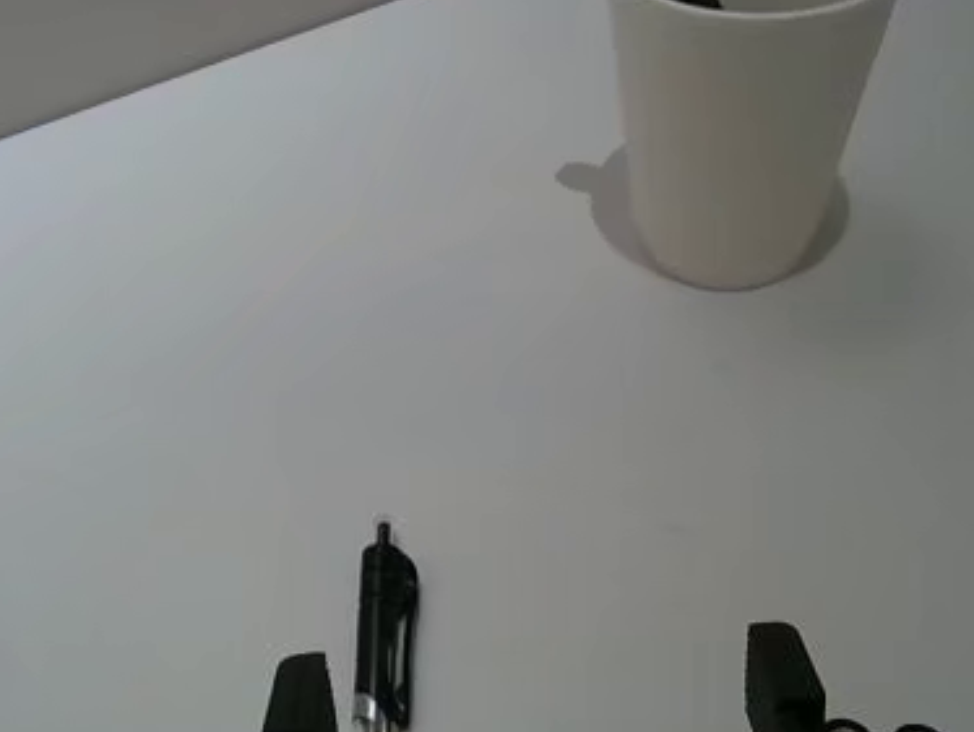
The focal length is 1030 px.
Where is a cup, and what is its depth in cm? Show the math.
Pixel: (738, 95)
Edges: (612, 24), (855, 110)
Size in the image = √((855 − 612)² + (110 − 24)²) = 258 px
Physical size ≈ 7.4 cm
Distance from the camera = focal length × physical size ÷ size in the image = 1030 × 7.4 ÷ 258 = 29.5 cm
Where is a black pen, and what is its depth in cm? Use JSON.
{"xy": [384, 569], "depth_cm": 27.3}
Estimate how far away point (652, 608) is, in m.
0.271
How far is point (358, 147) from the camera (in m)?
0.411
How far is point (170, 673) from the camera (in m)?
0.267
